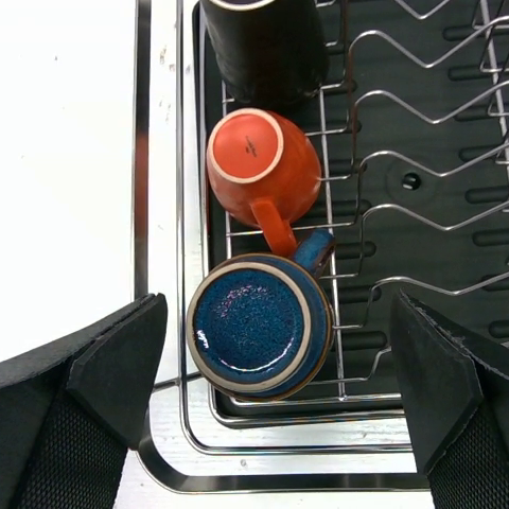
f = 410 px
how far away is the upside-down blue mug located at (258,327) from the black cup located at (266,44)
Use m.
~0.142 m

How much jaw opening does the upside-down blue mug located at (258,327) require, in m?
Looks like 0.058 m.

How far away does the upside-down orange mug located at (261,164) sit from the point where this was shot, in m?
Somewhere near 0.199 m.

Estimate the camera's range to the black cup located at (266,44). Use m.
That's 0.206 m.

